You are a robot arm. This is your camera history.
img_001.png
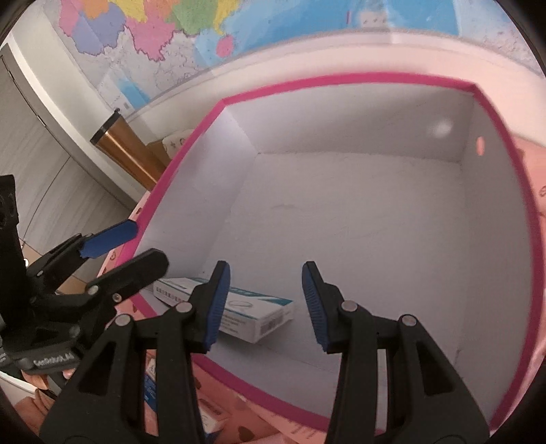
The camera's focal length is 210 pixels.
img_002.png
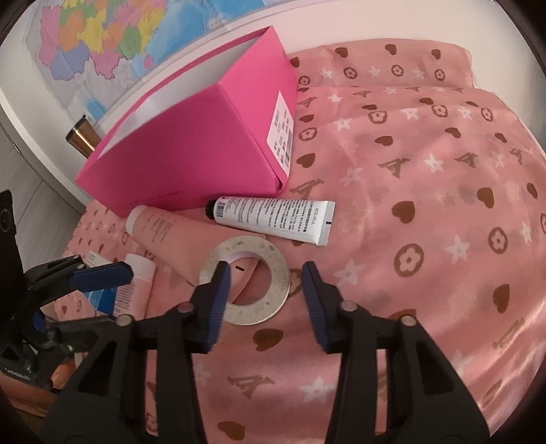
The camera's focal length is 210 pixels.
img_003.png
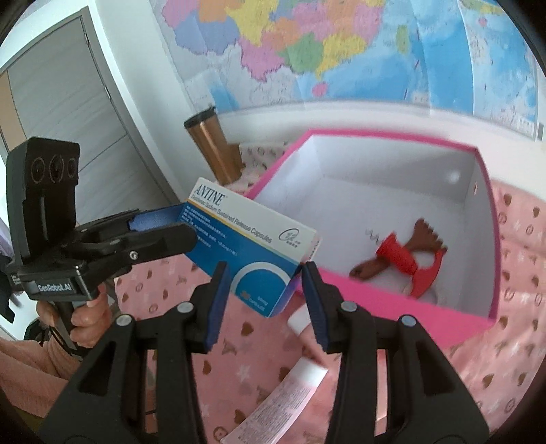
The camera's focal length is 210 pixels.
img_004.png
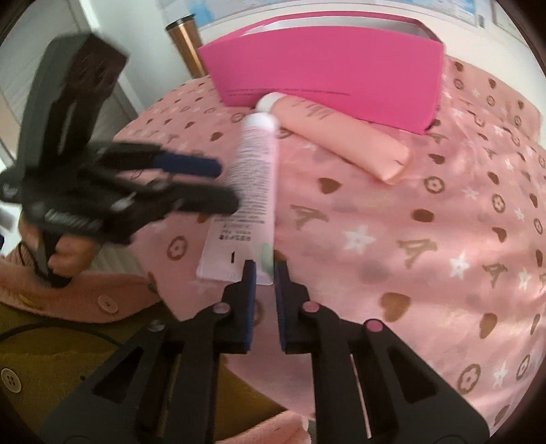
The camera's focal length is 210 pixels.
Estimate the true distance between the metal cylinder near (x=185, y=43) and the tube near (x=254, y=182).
518 millimetres.

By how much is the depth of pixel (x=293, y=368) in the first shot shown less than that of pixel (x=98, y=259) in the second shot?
76 millimetres.

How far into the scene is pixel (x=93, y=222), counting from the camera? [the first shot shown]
1012 millimetres.

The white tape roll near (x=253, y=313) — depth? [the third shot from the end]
116 millimetres.

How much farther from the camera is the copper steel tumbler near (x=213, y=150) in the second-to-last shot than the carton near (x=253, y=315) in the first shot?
352 millimetres.

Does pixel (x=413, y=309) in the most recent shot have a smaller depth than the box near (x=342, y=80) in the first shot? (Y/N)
Y.

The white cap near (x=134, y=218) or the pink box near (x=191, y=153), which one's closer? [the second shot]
The pink box.

